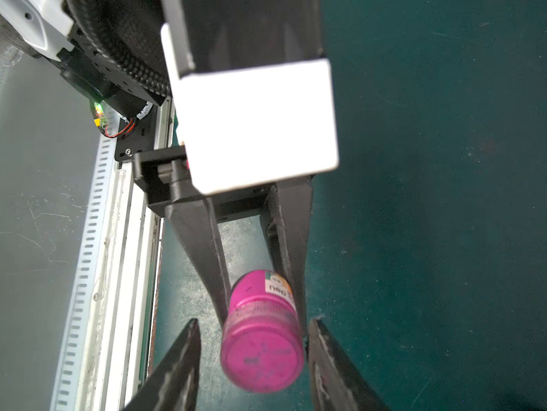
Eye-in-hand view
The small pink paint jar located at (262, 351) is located 9 mm from the end effector's fingertips.
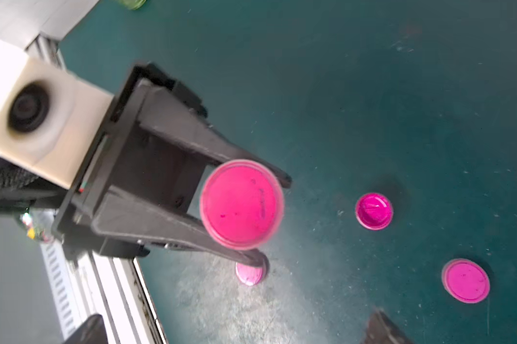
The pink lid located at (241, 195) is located 47 mm from the end effector's fingertips.
